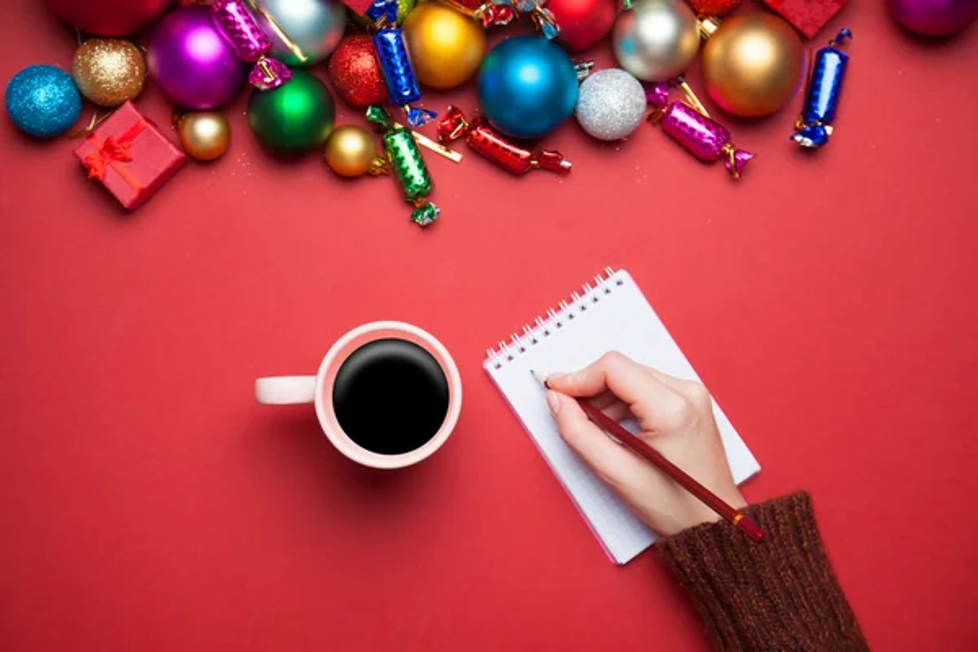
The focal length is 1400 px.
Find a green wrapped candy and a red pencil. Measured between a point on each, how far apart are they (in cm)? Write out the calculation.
Green wrapped candy: pixel (406, 165), depth ~ 86.7 cm
Red pencil: pixel (665, 466), depth ~ 81.1 cm
Gap in the image plane ~ 23.8 cm
Depth gap = 86.7 - 81.1 = 5.6 cm
Straight-line distance = sqrt(gap in the image plane**2 + depth gap**2) = sqrt(23.8**2 + 5.6**2) = 24.4 cm
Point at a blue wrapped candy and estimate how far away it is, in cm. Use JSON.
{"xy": [823, 93], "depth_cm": 89.1}
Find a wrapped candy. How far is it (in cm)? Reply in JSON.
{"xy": [499, 145], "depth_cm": 87.6}
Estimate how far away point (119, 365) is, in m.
0.872
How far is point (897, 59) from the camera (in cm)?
91.4
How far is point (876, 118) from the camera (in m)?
0.914
